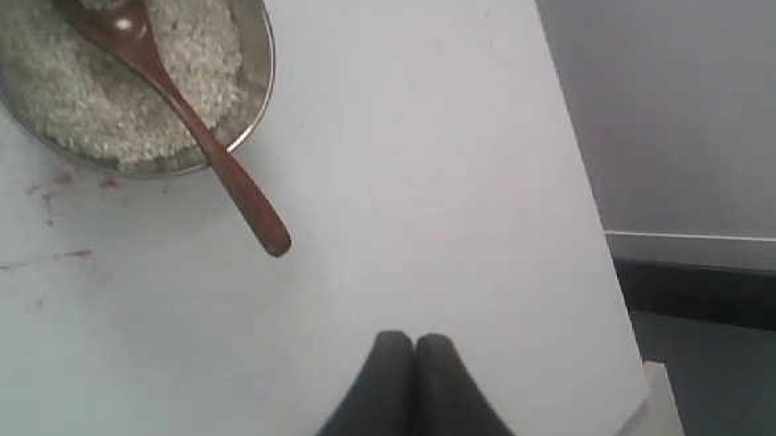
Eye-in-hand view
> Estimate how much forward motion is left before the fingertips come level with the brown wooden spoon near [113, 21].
0.255 m forward.
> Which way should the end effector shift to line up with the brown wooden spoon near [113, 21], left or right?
Easy: left.
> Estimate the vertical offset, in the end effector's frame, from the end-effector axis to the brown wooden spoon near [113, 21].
You'd move 0.049 m up.
